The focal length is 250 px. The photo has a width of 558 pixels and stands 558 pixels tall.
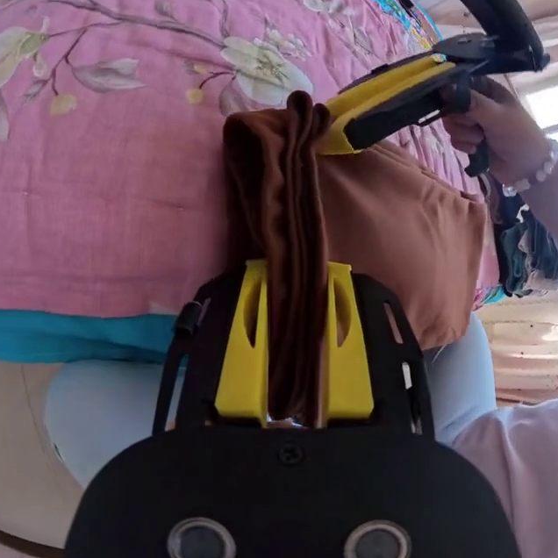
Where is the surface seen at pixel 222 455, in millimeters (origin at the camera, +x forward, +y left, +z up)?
(49, 14, -41)

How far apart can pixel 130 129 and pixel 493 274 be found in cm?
98.0

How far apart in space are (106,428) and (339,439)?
8.41 inches

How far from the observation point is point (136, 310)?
0.163 meters

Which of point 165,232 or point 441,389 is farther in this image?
point 441,389

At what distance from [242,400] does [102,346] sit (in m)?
0.180

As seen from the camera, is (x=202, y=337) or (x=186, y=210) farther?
(x=186, y=210)

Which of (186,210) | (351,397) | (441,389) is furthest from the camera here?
(441,389)

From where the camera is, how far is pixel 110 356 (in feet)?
0.609

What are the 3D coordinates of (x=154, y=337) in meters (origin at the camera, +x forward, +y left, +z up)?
(0.184, 0.100, -0.048)

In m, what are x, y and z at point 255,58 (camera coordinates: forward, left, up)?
(0.188, 0.029, 0.222)

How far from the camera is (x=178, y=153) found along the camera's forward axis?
0.162 meters

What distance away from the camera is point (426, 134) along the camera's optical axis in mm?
407

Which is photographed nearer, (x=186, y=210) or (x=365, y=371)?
(x=365, y=371)

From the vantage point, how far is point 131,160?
0.472 feet

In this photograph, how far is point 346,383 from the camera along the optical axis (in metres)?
0.068

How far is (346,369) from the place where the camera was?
7.2cm

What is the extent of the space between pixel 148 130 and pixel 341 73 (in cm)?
30.2

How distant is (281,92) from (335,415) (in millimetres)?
269

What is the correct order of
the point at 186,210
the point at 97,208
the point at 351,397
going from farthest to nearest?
the point at 186,210, the point at 97,208, the point at 351,397

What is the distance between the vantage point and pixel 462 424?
1.081 feet

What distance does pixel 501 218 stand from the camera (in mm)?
660

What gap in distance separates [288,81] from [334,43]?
0.205 meters
